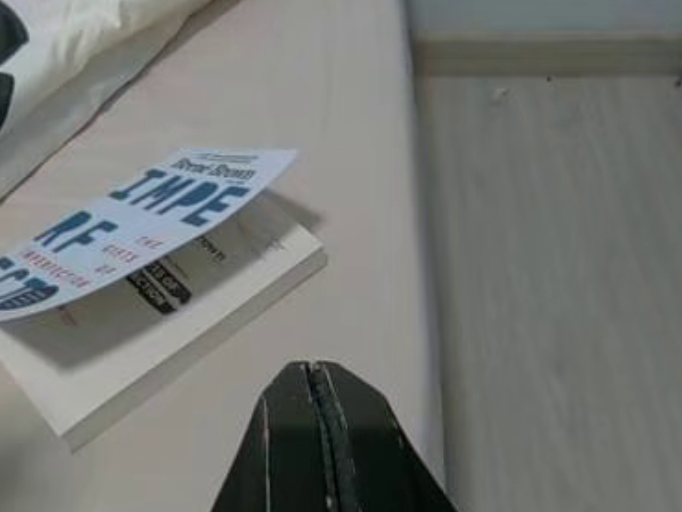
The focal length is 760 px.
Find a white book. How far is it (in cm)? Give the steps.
Location: (89, 359)
Edge pixels: (19, 383), (271, 198)
Apparent size = sqrt((271 - 19)^2 + (383 - 198)^2) = 313 px
Real size: about 20.0 cm
Distance = focal length * real size / apparent size = 760 * 20.0 / 313 = 48.6 cm
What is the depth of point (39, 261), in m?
0.472
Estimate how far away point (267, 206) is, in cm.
50.8
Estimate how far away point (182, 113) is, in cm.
58.3
